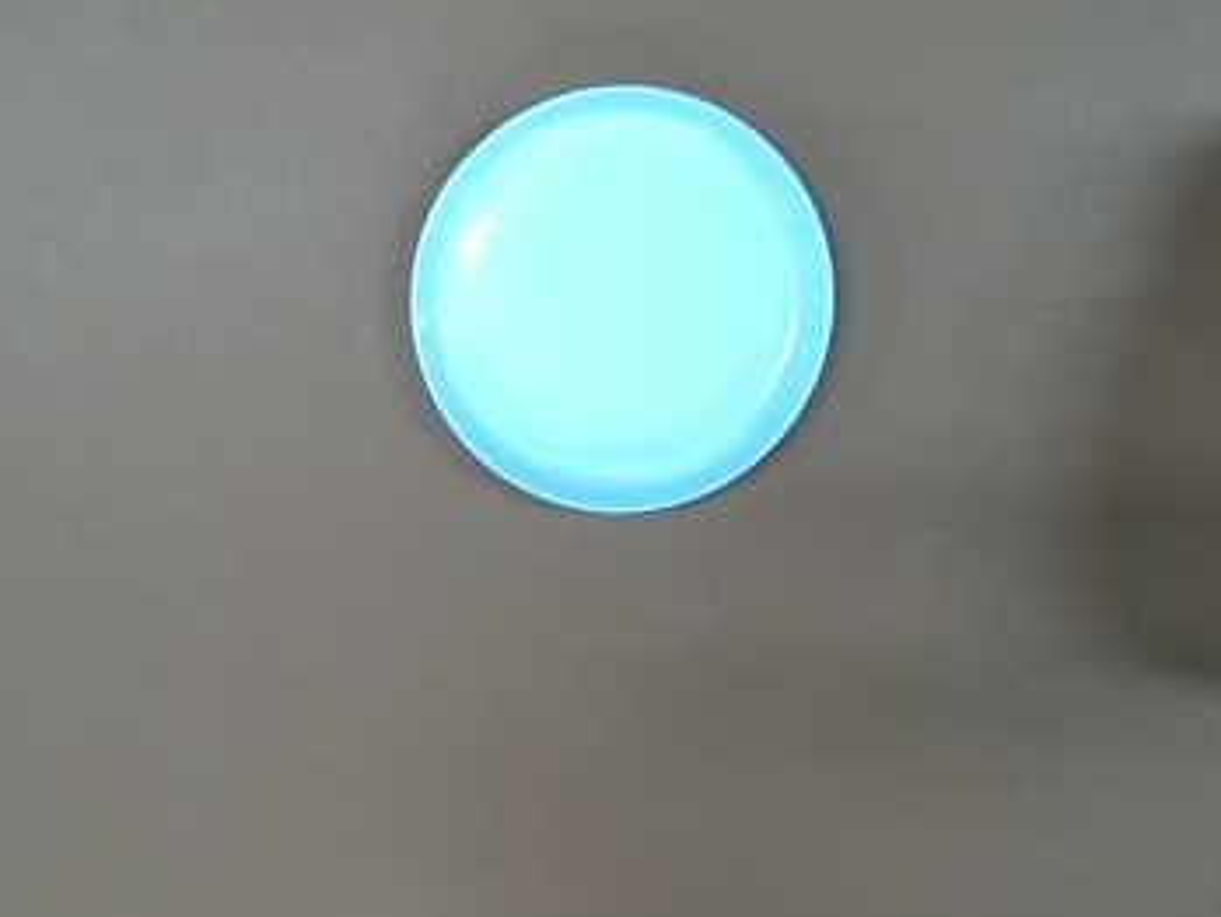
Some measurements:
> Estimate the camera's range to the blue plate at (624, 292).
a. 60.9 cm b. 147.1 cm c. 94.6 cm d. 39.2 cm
a. 60.9 cm
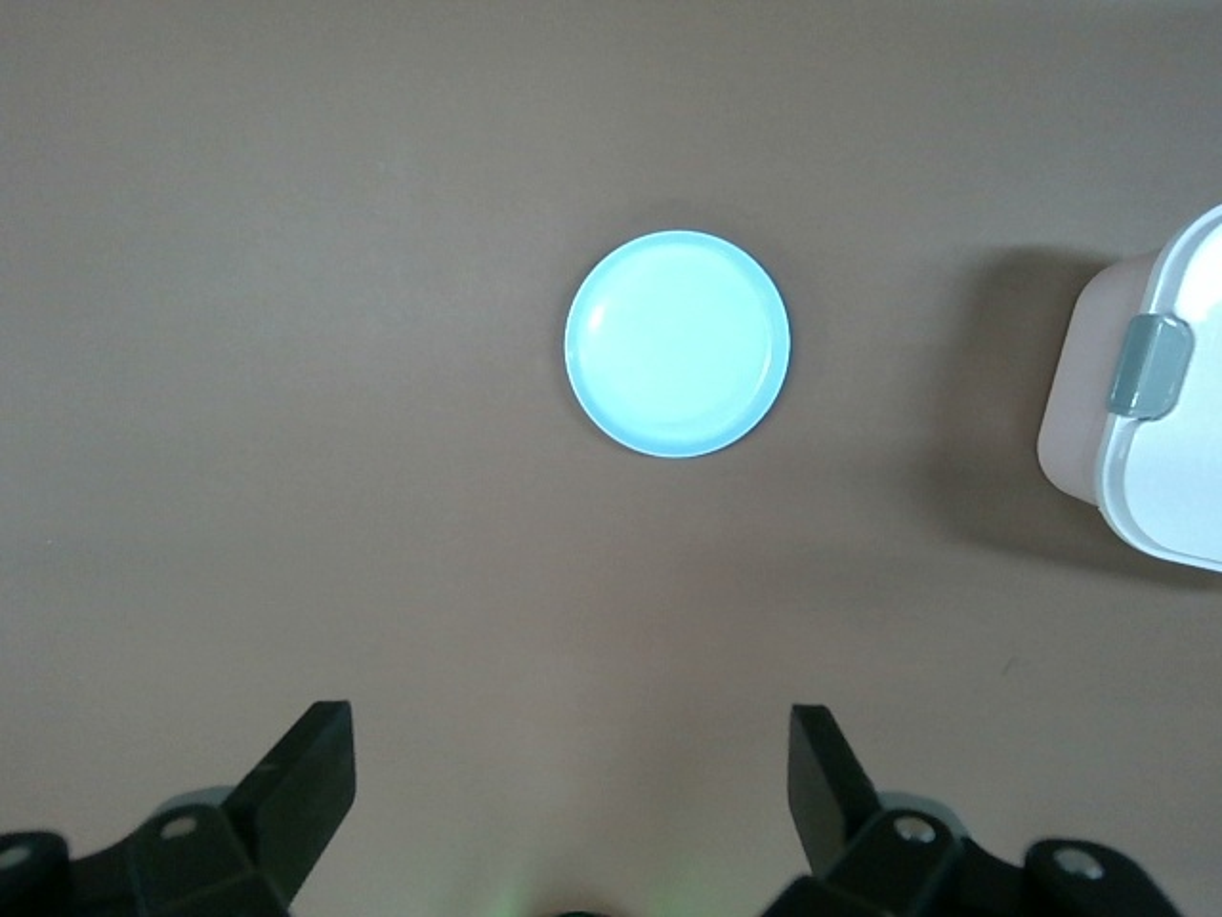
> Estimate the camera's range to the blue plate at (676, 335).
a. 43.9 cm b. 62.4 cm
b. 62.4 cm
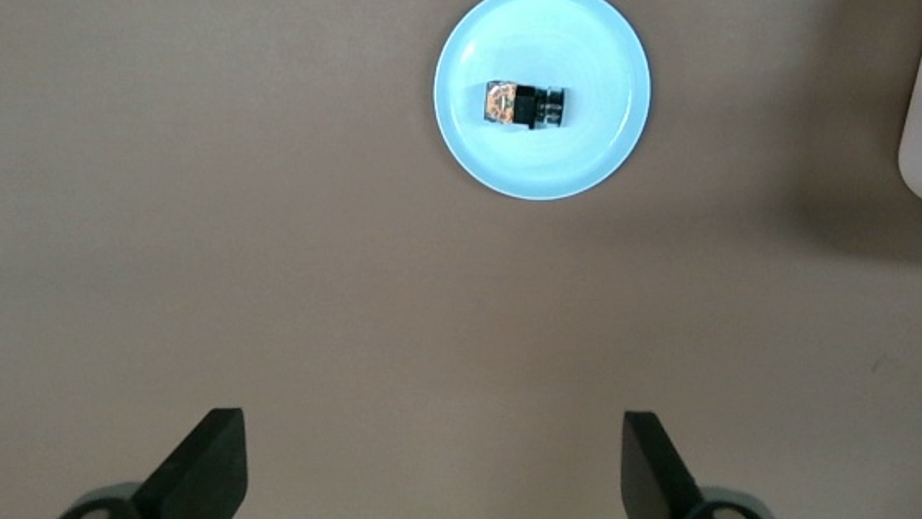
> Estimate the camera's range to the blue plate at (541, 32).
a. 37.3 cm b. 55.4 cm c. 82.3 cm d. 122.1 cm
b. 55.4 cm
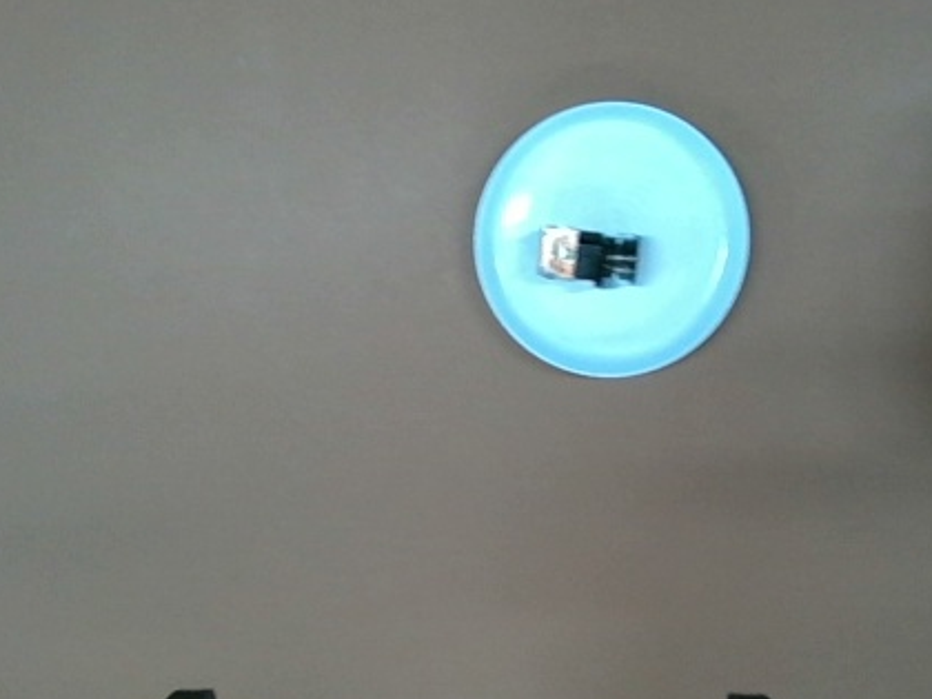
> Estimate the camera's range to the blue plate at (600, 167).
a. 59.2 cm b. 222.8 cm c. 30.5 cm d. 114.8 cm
a. 59.2 cm
